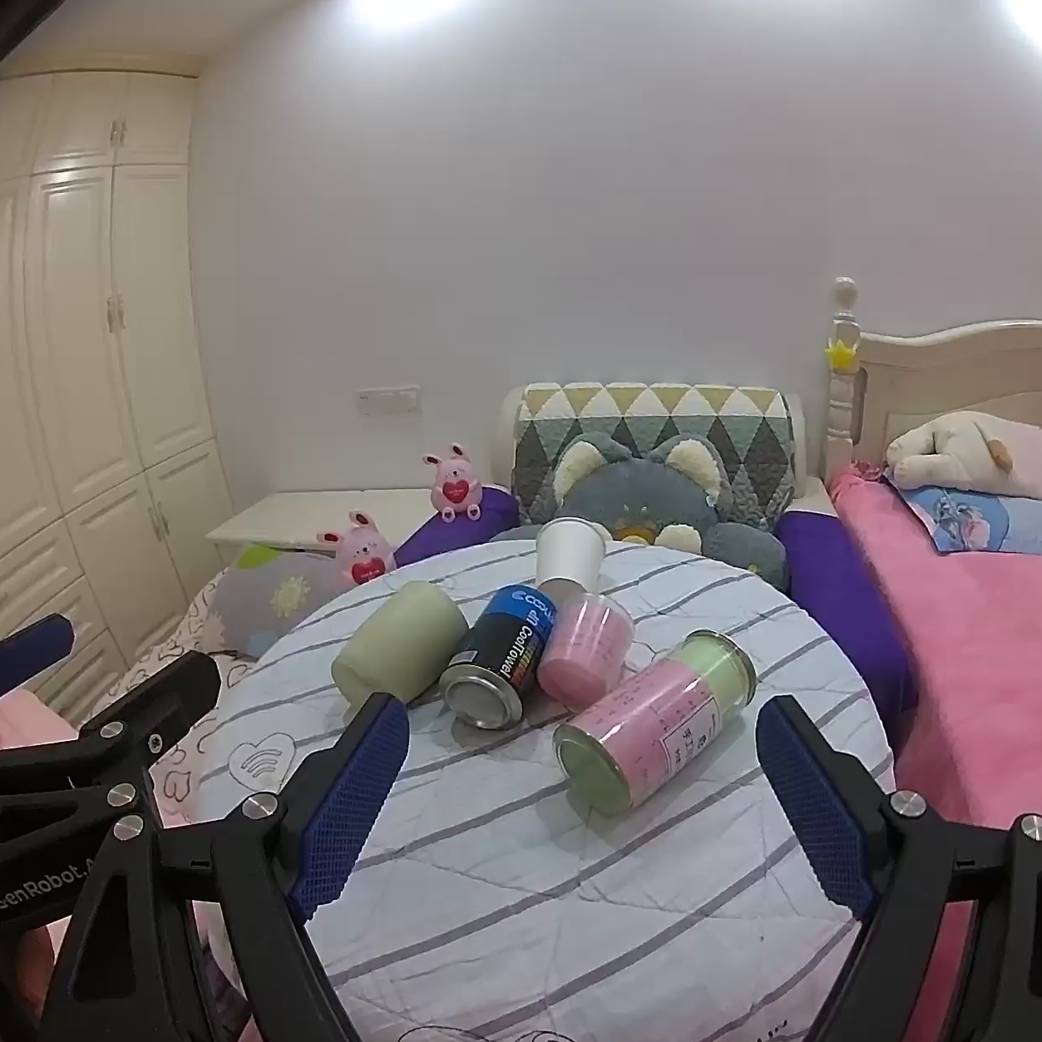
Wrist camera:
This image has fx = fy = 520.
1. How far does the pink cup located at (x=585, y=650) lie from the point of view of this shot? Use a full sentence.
The depth of the pink cup located at (x=585, y=650) is 35.9 cm.
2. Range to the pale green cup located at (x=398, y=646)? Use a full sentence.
The pale green cup located at (x=398, y=646) sits 36.4 cm from the camera.
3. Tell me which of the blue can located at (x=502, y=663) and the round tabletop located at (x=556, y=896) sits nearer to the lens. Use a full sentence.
Comparing the blue can located at (x=502, y=663) with the round tabletop located at (x=556, y=896), the nearer to the camera is the round tabletop.
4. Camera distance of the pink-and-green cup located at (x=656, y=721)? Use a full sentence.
The depth of the pink-and-green cup located at (x=656, y=721) is 28.0 cm.
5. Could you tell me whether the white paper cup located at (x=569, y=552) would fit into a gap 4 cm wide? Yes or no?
No.
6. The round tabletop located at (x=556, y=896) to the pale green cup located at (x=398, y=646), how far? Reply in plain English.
Straight-line distance, the round tabletop located at (x=556, y=896) to the pale green cup located at (x=398, y=646): 21.3 cm.
